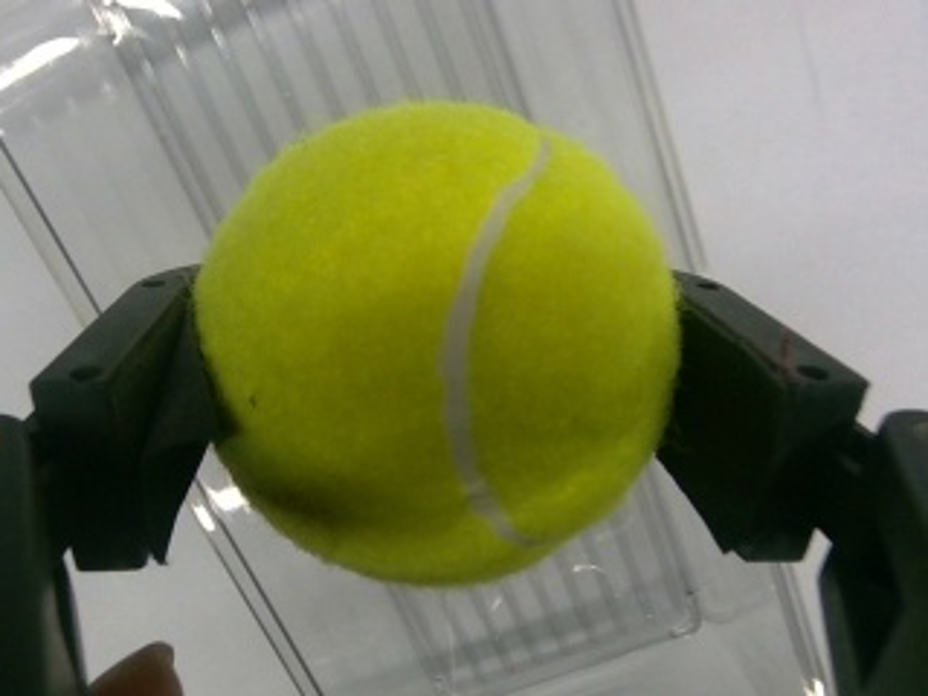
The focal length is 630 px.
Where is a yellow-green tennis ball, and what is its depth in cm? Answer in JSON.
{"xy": [433, 291], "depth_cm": 7.6}
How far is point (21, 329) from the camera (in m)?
0.181
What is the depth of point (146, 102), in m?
0.163
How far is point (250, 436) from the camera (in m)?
0.086
